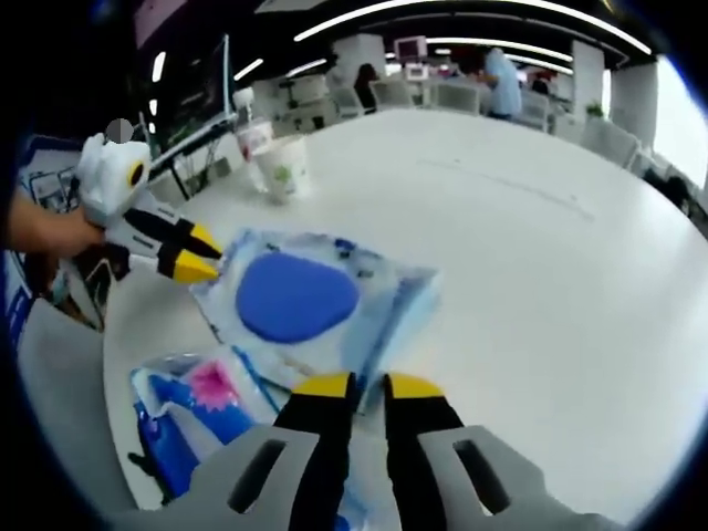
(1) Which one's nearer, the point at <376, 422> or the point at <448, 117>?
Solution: Between the point at <376, 422> and the point at <448, 117>, the one that comes first in depth is the point at <376, 422>.
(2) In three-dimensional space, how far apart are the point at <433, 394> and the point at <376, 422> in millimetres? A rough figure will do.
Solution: Going straight from the point at <433, 394> to the point at <376, 422> covers 46 mm.
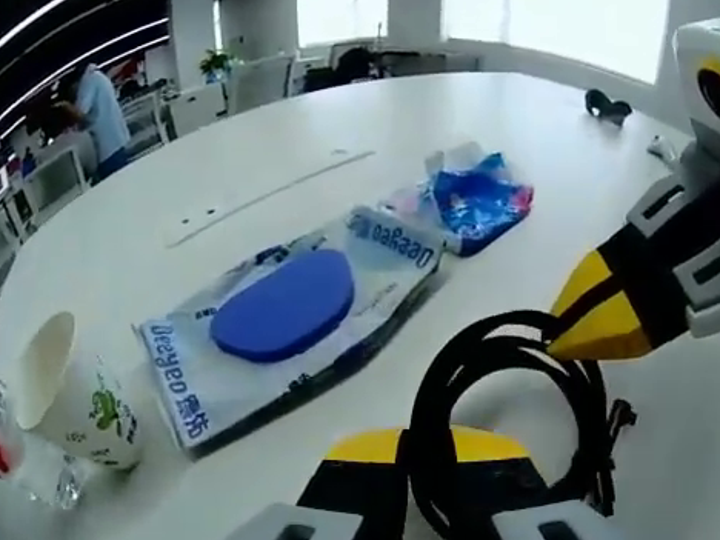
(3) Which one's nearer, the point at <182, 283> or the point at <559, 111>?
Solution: Between the point at <182, 283> and the point at <559, 111>, the one that comes first in depth is the point at <182, 283>.
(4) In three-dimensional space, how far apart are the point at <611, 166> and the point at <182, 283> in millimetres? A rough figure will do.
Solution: Going straight from the point at <611, 166> to the point at <182, 283> covers 608 mm.
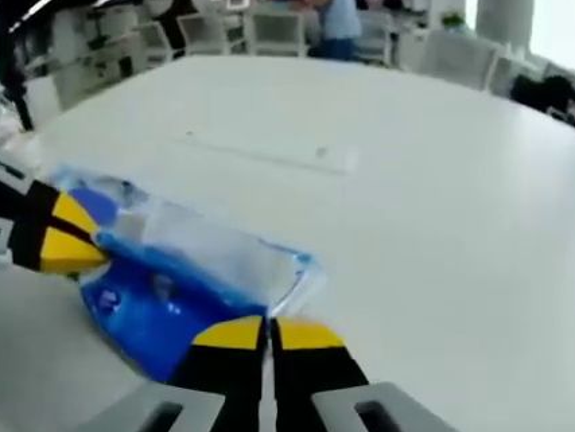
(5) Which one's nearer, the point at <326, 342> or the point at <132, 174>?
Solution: Between the point at <326, 342> and the point at <132, 174>, the one that comes first in depth is the point at <326, 342>.
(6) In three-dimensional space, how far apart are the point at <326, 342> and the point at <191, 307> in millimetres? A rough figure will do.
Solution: Going straight from the point at <326, 342> to the point at <191, 307> covers 88 mm.
